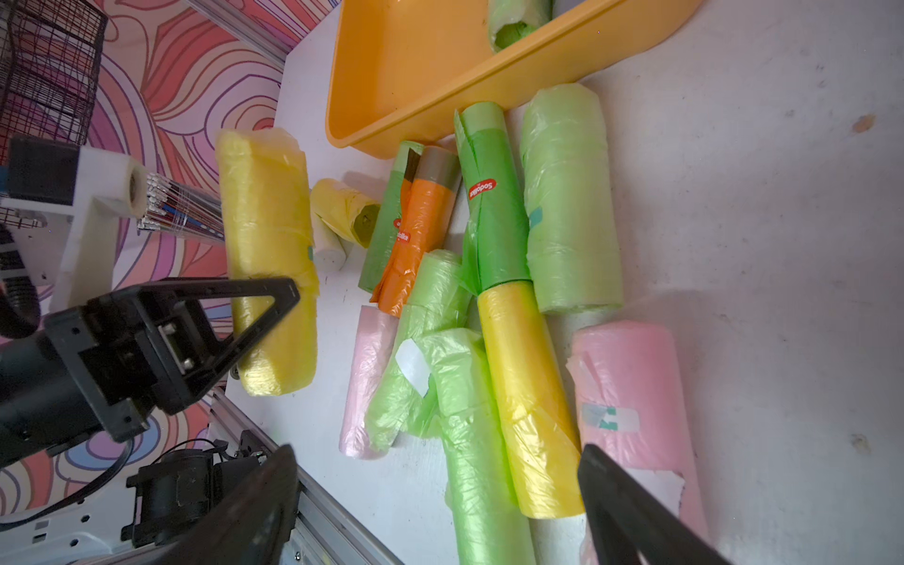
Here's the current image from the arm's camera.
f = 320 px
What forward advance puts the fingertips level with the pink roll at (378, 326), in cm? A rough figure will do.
19 cm

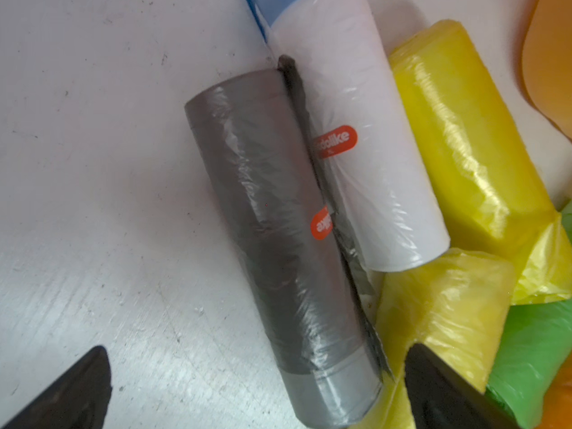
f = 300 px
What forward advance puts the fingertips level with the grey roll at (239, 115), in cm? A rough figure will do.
5 cm

